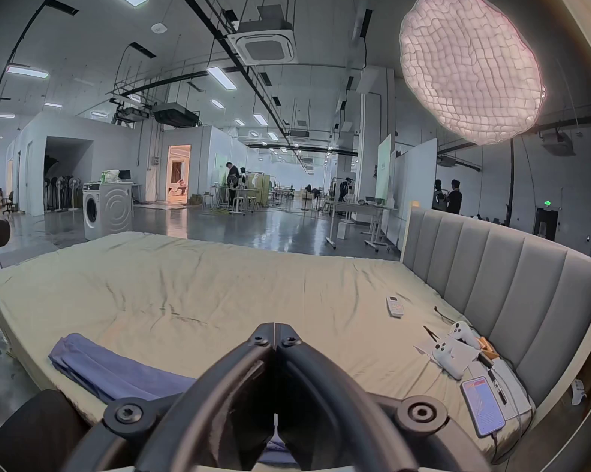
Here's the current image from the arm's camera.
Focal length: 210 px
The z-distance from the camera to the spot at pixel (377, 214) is 352 centimetres.
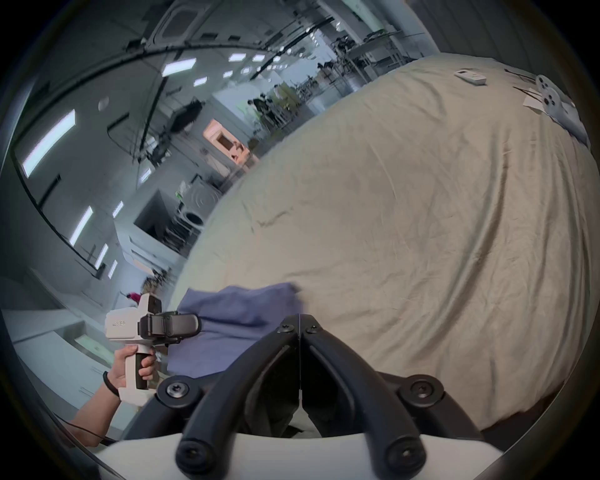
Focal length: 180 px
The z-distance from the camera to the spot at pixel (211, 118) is 557 centimetres.
